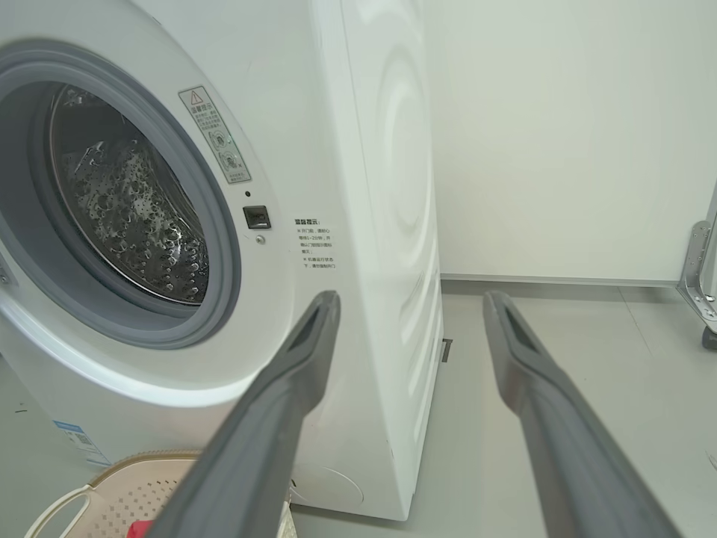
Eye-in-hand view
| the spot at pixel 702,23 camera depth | 57.3 centimeters |
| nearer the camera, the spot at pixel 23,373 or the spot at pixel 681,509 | the spot at pixel 681,509 |
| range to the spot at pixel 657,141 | 68.1 centimeters |
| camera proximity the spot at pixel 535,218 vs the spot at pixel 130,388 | the spot at pixel 130,388 |
